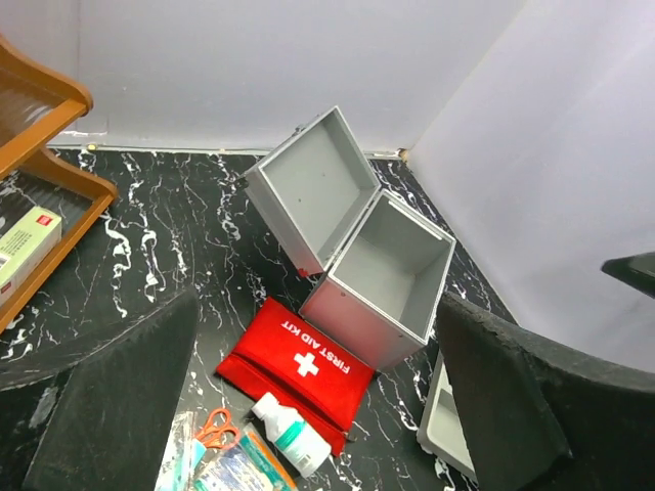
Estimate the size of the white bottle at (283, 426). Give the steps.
Actual size: about 9.8 cm
Edges: (260, 400), (319, 465)
Size in pixels = sqrt((319 - 260)^2 + (465 - 400)^2) = 88 px
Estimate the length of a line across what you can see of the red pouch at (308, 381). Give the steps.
Actual size: about 18.1 cm
Edges: (243, 335), (355, 414)
Size in pixels = sqrt((355 - 243)^2 + (414 - 335)^2) = 137 px
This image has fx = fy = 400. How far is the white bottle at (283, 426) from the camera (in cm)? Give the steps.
Depth = focal length * actual size / size in pixels = 400 * 9.8 / 88 = 44.5 cm
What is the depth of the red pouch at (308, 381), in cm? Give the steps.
Depth = focal length * actual size / size in pixels = 400 * 18.1 / 137 = 52.8 cm
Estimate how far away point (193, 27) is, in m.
0.580
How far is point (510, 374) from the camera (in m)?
0.090
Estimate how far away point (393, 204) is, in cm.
70.0
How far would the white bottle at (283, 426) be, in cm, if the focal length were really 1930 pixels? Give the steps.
Depth = focal length * actual size / size in pixels = 1930 * 9.8 / 88 = 214.9 cm
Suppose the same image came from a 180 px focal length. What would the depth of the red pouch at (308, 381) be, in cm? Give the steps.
Depth = focal length * actual size / size in pixels = 180 * 18.1 / 137 = 23.8 cm
